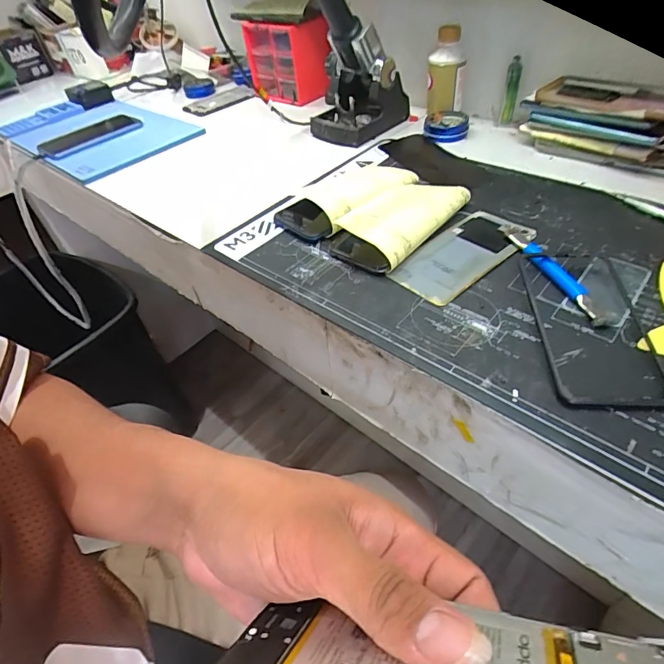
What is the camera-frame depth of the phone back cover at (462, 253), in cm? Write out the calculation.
Edge pixels: (388, 276), (536, 232)
True size across the line of sight ≈ 15.3 cm
Apparent size = √((536 − 388)² + (276 − 232)²) = 154 px
Focal length ≈ 420 px
Depth = focal length × true size / apparent size = 420 × 15.3 / 154 = 41.7 cm
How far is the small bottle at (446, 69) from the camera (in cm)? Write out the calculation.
Edge pixels: (447, 24), (444, 112)
True size across the line of sight ≈ 12.9 cm
Apparent size = √((447 − 444)² + (112 − 24)²) = 88 px
Depth = focal length × true size / apparent size = 420 × 12.9 / 88 = 61.6 cm
